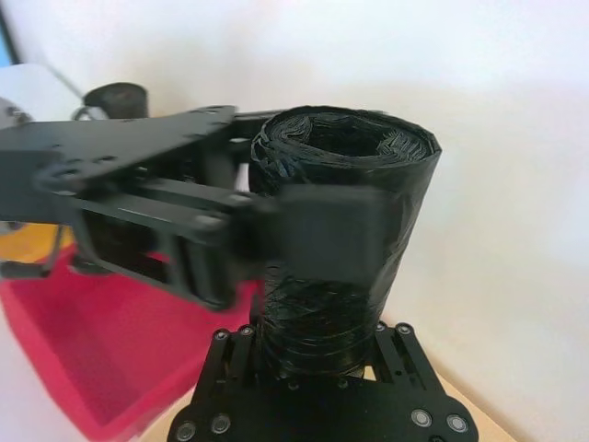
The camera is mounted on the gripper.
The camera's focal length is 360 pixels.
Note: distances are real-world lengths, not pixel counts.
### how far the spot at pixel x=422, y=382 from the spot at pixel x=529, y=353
20.6 centimeters

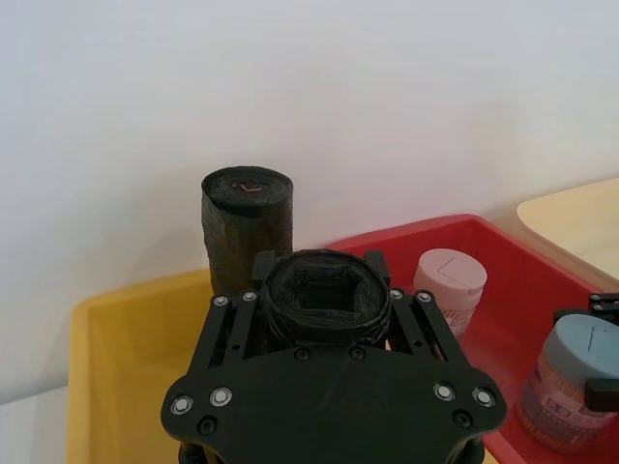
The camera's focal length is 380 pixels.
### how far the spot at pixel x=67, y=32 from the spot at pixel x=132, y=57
3.2 centimeters

